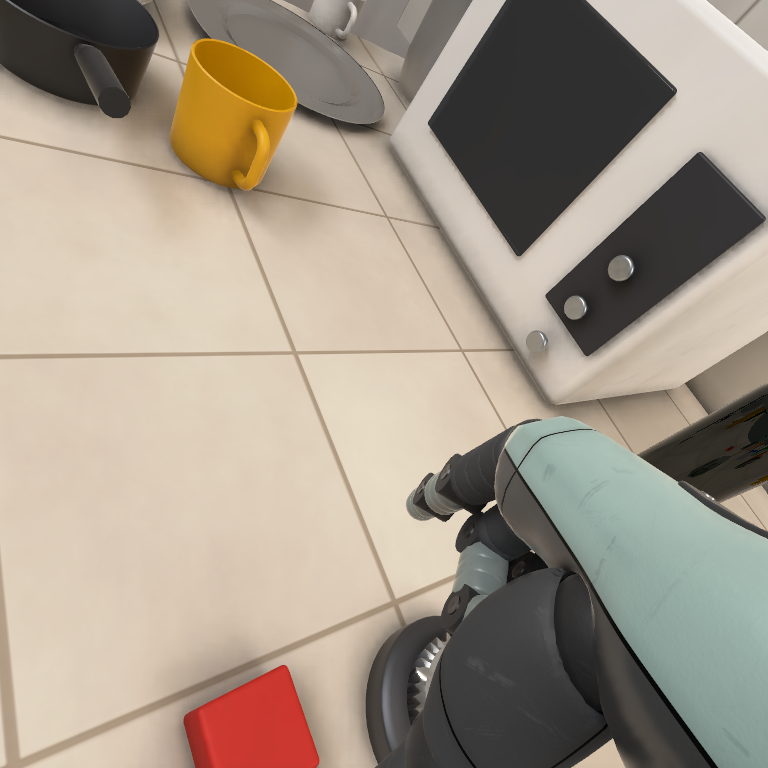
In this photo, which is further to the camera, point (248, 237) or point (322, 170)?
point (322, 170)

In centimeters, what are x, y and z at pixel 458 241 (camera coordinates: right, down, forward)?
(10.2, -19.5, 70.7)

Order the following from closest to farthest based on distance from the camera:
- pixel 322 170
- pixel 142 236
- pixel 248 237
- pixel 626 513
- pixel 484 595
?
pixel 626 513 → pixel 484 595 → pixel 142 236 → pixel 248 237 → pixel 322 170

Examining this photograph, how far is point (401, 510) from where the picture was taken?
416mm

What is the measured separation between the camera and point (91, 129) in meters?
0.48

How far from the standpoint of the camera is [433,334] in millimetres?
583

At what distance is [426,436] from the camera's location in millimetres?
481

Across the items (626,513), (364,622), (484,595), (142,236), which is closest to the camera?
(626,513)

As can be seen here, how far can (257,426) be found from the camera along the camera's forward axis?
38.9 cm

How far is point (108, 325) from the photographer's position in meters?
0.37

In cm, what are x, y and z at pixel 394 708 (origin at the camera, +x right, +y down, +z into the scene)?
(0.6, 18.9, 30.1)

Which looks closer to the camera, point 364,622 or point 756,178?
point 364,622

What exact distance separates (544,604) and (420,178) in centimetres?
74.9

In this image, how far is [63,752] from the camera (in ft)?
0.77

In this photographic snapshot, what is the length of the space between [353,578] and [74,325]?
26.1cm

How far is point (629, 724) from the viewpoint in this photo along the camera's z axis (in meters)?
0.07

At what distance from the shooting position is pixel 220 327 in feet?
1.39

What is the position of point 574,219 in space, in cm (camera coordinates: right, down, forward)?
(21.3, -18.4, 57.7)

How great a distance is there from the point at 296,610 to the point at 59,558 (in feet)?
0.45

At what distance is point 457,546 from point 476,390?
0.40 metres

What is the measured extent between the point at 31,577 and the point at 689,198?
0.58 meters

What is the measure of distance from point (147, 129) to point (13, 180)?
0.17 m

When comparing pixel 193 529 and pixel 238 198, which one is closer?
pixel 193 529
